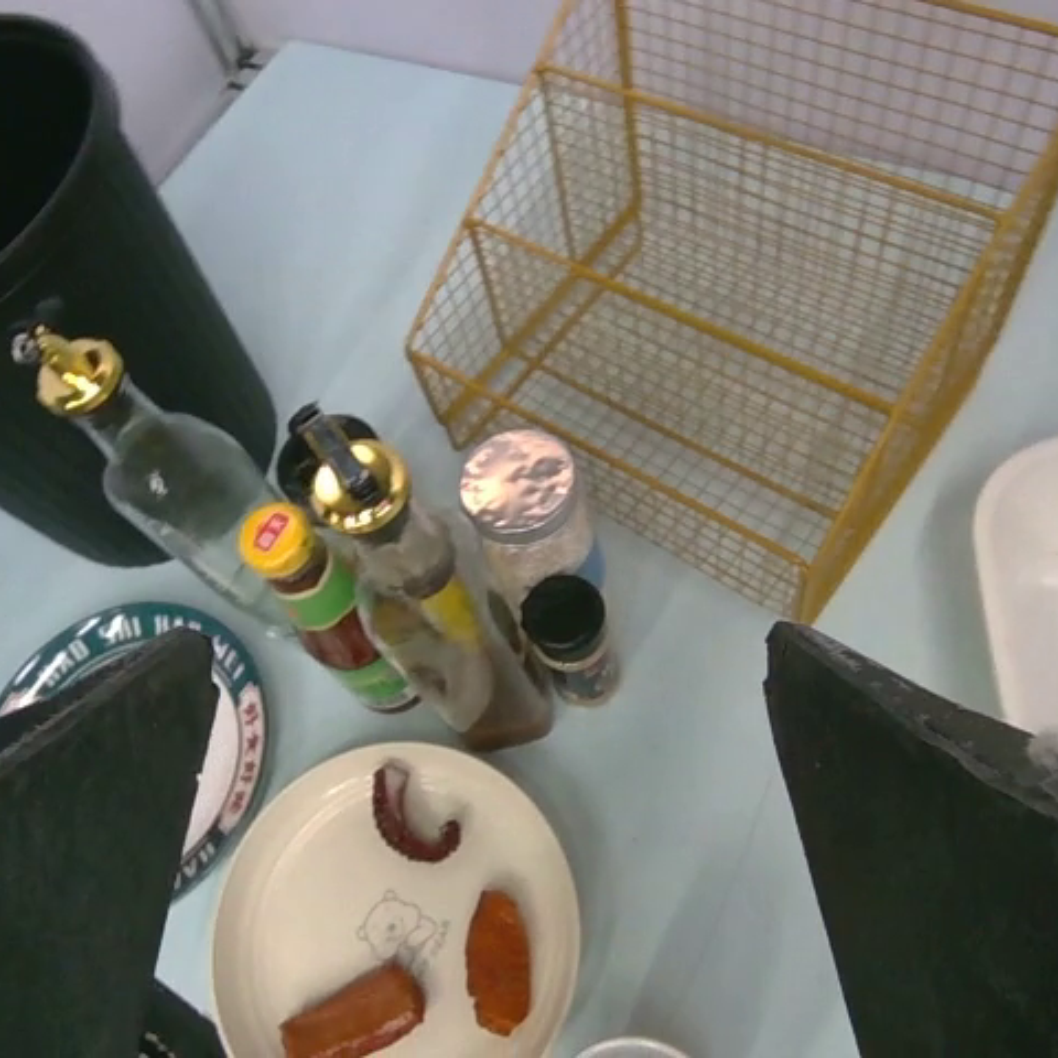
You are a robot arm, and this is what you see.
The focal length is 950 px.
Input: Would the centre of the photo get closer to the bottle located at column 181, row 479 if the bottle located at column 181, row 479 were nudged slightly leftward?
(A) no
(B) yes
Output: A
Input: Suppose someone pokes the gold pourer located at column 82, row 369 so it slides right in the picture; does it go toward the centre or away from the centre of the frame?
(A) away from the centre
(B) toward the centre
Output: B
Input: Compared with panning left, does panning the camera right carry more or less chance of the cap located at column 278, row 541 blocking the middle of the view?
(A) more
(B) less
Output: B
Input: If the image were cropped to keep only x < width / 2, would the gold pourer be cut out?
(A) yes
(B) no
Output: B
